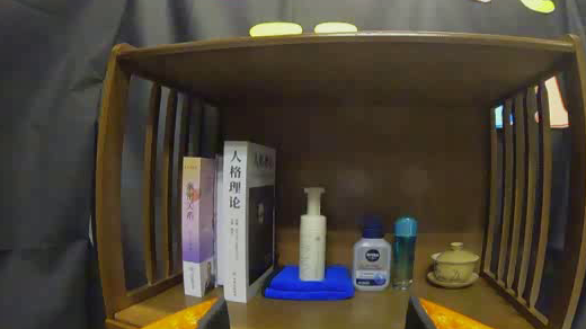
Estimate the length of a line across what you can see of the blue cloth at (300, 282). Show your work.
Physical span ≈ 12.5 cm
Edge pixels: (269, 282), (351, 282)
Apparent span = 351 − 269 = 82 px
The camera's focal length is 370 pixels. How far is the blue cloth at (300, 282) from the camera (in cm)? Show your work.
Distance = focal length × physical span ÷ apparent span = 370 × 12.5 ÷ 82 = 56.4 cm
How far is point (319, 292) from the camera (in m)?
0.523
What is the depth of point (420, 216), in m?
0.672
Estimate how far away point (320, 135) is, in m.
0.707
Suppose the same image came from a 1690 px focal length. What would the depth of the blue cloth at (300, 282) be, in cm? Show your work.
Distance = focal length × physical span ÷ apparent span = 1690 × 12.5 ÷ 82 = 257.6 cm
